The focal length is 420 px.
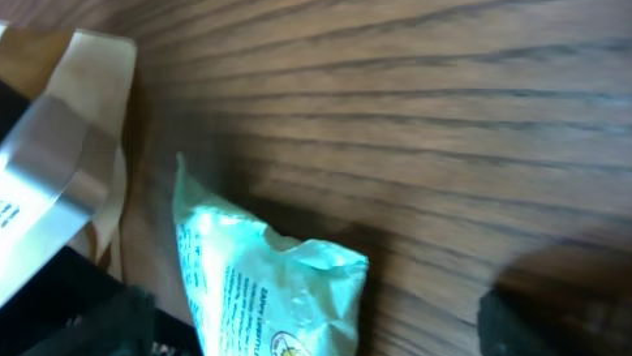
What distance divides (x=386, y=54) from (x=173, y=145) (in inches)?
4.43

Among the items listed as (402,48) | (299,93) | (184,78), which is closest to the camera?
(402,48)

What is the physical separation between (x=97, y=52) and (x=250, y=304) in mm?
151

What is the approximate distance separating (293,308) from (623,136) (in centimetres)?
7.9

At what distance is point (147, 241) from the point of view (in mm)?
219

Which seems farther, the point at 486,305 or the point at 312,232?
the point at 312,232

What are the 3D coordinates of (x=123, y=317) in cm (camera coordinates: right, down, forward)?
(-3.7, 2.7, 8.4)

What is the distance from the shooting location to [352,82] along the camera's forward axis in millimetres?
111

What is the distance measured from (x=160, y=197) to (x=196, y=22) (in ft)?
0.279

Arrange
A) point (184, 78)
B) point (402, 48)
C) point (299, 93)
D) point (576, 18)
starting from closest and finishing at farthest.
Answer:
point (576, 18) → point (402, 48) → point (299, 93) → point (184, 78)

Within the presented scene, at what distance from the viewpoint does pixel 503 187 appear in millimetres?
90

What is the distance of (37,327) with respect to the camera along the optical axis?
0.135 meters

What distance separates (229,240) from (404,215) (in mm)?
48

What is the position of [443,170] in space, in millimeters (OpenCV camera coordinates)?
(30, -2, 99)

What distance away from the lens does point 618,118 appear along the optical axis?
2.86 inches

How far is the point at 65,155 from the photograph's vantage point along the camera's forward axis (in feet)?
0.339

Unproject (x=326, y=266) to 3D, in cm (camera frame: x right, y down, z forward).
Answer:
(0.3, 2.0, 9.9)

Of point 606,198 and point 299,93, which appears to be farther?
point 299,93

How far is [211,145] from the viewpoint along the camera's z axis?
16.2cm

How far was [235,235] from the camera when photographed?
0.117 metres

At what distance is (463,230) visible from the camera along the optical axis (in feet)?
0.323

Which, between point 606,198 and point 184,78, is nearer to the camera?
point 606,198

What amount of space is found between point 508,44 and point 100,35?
187 mm
